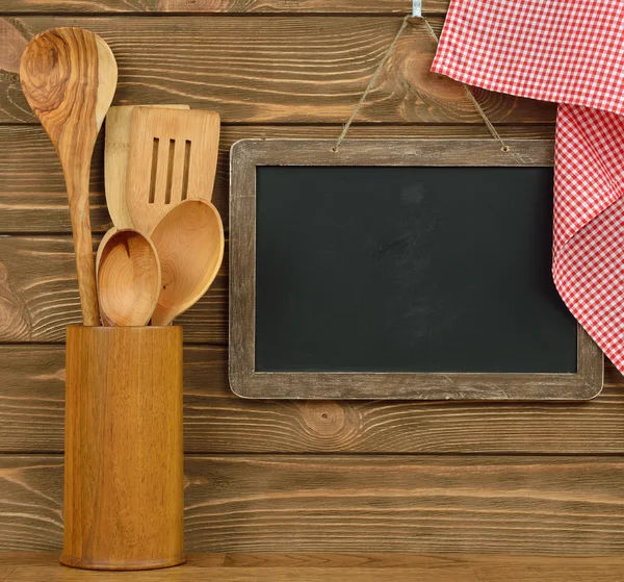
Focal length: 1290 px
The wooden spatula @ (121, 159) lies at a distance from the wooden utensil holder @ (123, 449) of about 23.3 centimeters.
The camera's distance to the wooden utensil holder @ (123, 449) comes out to 93.4 centimeters.
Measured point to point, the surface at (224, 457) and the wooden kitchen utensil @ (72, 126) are 28.6 centimeters apart.
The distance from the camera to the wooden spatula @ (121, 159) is 101.7 centimeters.
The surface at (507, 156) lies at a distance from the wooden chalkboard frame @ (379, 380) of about 20.4 centimeters.
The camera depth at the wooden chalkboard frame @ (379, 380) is 101.7 centimeters.
